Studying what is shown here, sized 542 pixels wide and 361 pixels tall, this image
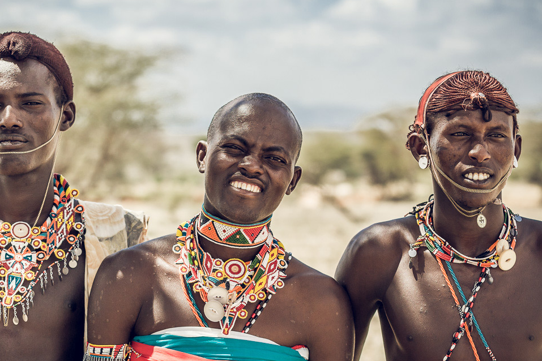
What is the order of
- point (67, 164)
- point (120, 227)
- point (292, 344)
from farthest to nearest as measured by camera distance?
point (67, 164) > point (120, 227) > point (292, 344)

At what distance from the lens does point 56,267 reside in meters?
2.62

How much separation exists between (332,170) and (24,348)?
77.1ft

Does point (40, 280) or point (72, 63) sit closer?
point (40, 280)

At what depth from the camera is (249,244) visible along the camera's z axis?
245 centimetres

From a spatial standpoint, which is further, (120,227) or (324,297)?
(120,227)

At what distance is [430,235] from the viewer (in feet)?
9.12

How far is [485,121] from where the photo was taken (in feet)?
8.70

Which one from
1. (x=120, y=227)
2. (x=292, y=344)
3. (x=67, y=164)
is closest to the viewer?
(x=292, y=344)

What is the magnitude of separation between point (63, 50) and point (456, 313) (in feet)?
66.9

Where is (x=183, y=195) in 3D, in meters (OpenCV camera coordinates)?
(-3.12, 0.54, 22.07)

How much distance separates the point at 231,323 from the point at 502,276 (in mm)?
1200

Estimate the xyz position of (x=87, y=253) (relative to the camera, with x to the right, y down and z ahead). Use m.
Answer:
(-0.81, 0.32, 2.70)

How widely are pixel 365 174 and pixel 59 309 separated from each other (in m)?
24.9

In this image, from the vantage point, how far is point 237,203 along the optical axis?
237 cm

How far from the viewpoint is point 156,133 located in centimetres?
2886

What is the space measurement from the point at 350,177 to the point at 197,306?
2557 centimetres

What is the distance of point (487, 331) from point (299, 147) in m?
1.09

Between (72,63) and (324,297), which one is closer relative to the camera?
(324,297)

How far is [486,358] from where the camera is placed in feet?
8.41

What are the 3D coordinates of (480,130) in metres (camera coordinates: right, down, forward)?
(0.87, -0.21, 2.65)

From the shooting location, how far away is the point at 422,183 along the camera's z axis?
29249 mm

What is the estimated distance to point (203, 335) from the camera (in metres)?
2.29
